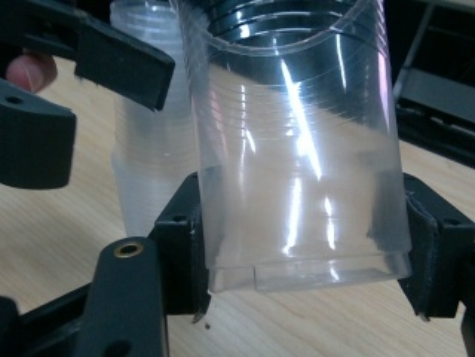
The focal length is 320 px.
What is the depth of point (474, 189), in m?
0.413
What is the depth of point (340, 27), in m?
0.072
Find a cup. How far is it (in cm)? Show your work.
Position in the image: (294, 149)
Edges: (199, 149), (395, 127)
Apparent span = √((395 - 199)² + (149 - 127)²) = 197 px
True span ≈ 4.7 cm
Distance = focal length × true span / apparent span = 320 × 4.7 / 197 = 7.6 cm
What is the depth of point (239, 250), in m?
0.070
